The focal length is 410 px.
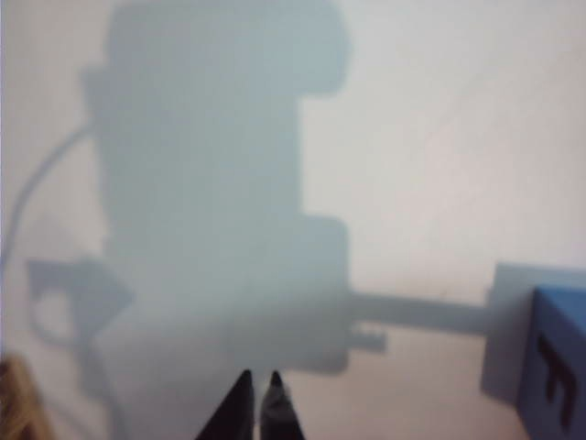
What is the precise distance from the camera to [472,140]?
0.137 m

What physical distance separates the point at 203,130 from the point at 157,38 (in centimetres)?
3.6

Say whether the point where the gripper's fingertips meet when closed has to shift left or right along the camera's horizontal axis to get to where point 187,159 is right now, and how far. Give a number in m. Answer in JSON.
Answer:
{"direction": "left", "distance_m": 0.034}

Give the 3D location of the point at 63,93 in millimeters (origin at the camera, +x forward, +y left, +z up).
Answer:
(163, 93, 50)

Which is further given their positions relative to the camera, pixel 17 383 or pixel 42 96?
pixel 17 383

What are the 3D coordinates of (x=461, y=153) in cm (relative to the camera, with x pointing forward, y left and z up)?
(13.9, -5.4, 2.2)

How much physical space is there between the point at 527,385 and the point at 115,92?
0.183 metres

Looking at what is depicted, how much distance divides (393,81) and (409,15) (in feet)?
0.066

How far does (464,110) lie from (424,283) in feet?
0.201

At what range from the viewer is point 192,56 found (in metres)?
0.150

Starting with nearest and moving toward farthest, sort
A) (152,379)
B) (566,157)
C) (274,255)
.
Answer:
1. (566,157)
2. (274,255)
3. (152,379)

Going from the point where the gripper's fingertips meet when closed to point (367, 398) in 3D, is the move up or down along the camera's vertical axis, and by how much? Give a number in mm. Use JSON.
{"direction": "down", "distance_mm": 32}

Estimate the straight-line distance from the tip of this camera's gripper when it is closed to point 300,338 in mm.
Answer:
72

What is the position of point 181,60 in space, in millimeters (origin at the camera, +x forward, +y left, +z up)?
(151, 43, 58)

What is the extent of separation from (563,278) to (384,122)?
0.263 feet

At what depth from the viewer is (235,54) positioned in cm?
14.7

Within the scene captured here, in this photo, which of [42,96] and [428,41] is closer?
[428,41]

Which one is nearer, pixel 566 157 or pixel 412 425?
pixel 566 157

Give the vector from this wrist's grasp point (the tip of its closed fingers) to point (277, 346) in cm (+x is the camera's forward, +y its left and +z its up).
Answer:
(7.4, 0.0, -1.3)

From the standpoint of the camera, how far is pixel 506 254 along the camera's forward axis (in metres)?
0.143

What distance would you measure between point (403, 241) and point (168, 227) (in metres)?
0.092

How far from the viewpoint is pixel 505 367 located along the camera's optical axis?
151 millimetres

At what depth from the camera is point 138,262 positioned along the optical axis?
17.4cm

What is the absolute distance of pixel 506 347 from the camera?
0.491 ft

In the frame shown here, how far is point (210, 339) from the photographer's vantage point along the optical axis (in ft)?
0.573

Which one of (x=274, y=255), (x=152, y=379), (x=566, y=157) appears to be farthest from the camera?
(x=152, y=379)

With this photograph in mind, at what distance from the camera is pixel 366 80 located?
0.140 m
